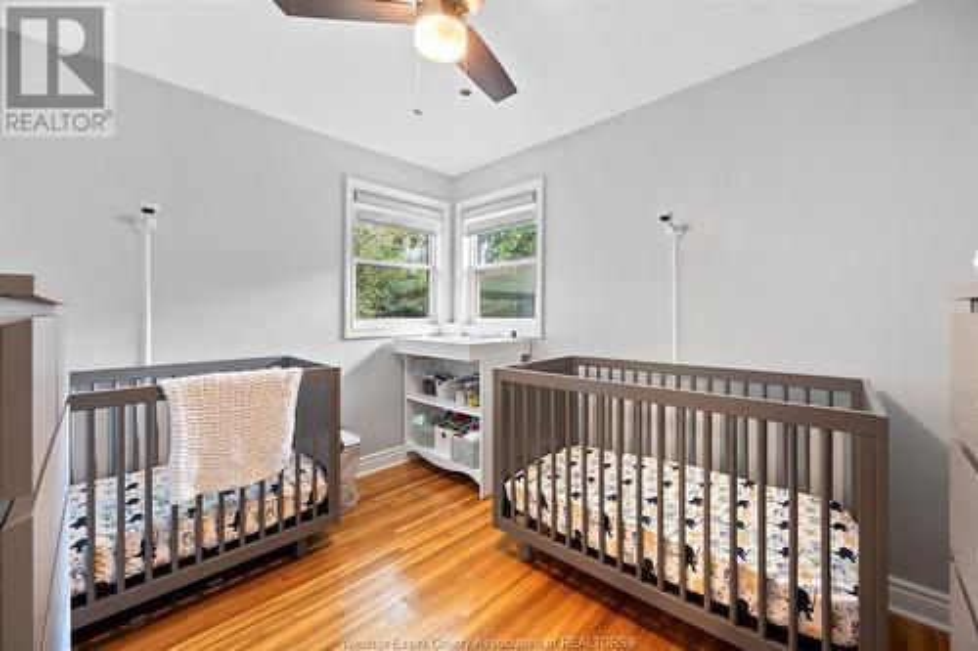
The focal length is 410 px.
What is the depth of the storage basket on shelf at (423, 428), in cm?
303.7
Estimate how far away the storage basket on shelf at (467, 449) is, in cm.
266.3
